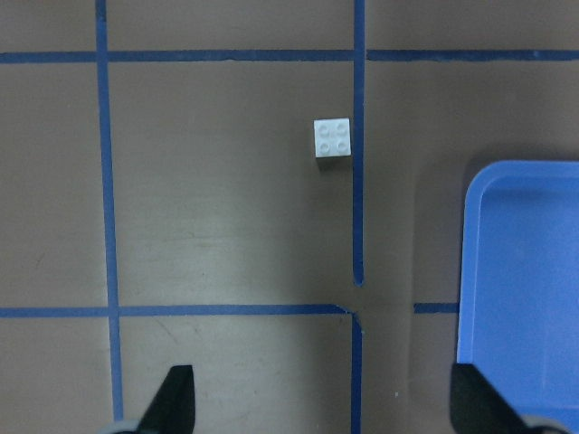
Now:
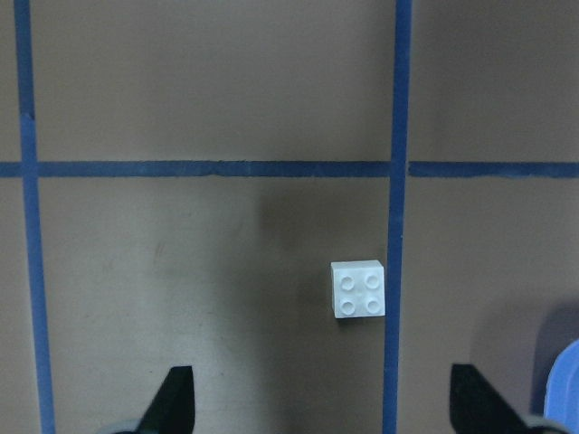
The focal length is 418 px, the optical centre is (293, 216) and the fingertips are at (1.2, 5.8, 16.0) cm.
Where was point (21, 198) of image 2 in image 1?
[95, 77]
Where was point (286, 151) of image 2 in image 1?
[280, 42]
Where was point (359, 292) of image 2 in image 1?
[332, 137]
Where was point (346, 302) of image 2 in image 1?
[323, 143]
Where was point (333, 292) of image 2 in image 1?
[314, 140]
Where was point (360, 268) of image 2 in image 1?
[334, 122]
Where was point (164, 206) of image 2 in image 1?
[196, 85]
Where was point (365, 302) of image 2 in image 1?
[336, 143]
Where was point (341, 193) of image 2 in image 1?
[319, 71]
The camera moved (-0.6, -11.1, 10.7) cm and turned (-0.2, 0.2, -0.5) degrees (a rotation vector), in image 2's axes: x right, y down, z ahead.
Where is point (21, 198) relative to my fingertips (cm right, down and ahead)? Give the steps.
Same point in image 1: (95, 77)
Lens distortion: small
Corrected for the turn = (95, 77) rotated by (0.2, -0.2, 0.5) degrees = (94, 73)
Parallax in y = 73 - 198 = -125 px
Pixels from centre = 73 - 216 = -143 px
Depth = (focal length * move down - pixels from centre * move ahead) / parallax = (418 * (-11.1) - (-143) * 10.7) / (-125) = (-4639.8 - (-1530.1)) / (-125) = -3109.7 / (-125) = 24.9 cm
Right of the camera = (x - centre x) * depth / focal length = (21 - 293) * 24.9 / 418 = -16.2 cm
Down from the camera = (y - centre y) * depth / focal length = (198 - 216) * 24.9 / 418 = -1.1 cm
Offset = (right, down, depth) - fingertips = (-16.2, -1.1, 24.9) - (1.2, 5.8, 16.0) = (-17.4, -6.9, 8.9) cm
Between the fingers? no
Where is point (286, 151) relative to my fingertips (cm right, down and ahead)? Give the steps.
Same point in image 1: (280, 42)
Lens distortion: small
Corrected for the turn = (280, 42) rotated by (0.2, -0.2, 0.5) degrees = (280, 40)
Parallax in y = 40 - 151 = -111 px
Pixels from centre = 40 - 216 = -176 px
Depth = (focal length * move down - pixels from centre * move ahead) / parallax = (418 * (-11.1) - (-176) * 10.7) / (-111) = (-4639.8 - (-1883.2)) / (-111) = -2756.6 / (-111) = 24.8 cm
Right of the camera = (x - centre x) * depth / focal length = (286 - 293) * 24.8 / 418 = -0.4 cm
Down from the camera = (y - centre y) * depth / focal length = (151 - 216) * 24.8 / 418 = -3.9 cm
Offset = (right, down, depth) - fingertips = (-0.4, -3.9, 24.8) - (1.2, 5.8, 16.0) = (-1.6, -9.7, 8.8) cm
Between the fingers? no
